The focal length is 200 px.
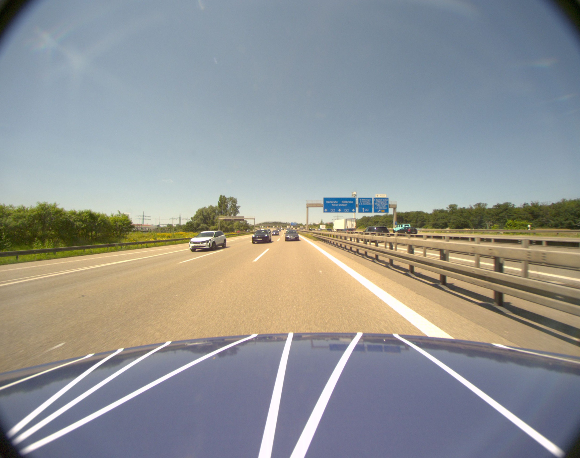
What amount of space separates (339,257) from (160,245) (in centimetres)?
2364

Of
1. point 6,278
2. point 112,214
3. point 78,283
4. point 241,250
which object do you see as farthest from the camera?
point 112,214

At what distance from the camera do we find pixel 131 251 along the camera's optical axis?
792 inches

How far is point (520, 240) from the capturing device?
65.3 ft

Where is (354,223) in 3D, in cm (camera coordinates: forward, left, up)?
(5400, -1680, 204)

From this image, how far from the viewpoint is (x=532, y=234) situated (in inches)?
923

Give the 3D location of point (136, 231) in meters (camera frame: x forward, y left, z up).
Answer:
(34.53, 26.23, -0.03)

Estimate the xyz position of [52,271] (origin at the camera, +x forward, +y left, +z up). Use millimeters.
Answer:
(9818, 11517, -1931)

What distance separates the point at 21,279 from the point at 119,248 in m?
14.1

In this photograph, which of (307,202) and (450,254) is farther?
(307,202)

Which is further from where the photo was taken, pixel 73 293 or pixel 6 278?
pixel 6 278

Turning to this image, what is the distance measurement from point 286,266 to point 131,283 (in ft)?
18.6

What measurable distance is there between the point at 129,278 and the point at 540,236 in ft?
120

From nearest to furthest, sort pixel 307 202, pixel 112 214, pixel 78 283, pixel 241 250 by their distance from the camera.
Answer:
pixel 78 283 < pixel 241 250 < pixel 112 214 < pixel 307 202

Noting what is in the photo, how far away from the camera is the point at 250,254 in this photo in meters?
13.6

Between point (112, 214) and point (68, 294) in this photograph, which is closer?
point (68, 294)

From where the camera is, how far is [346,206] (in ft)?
183

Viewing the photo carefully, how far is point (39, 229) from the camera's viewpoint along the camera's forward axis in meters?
17.6

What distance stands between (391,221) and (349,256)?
169 feet

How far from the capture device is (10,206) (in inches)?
756

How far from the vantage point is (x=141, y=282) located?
23.2 ft

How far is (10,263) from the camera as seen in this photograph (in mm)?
12852

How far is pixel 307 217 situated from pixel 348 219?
432 inches
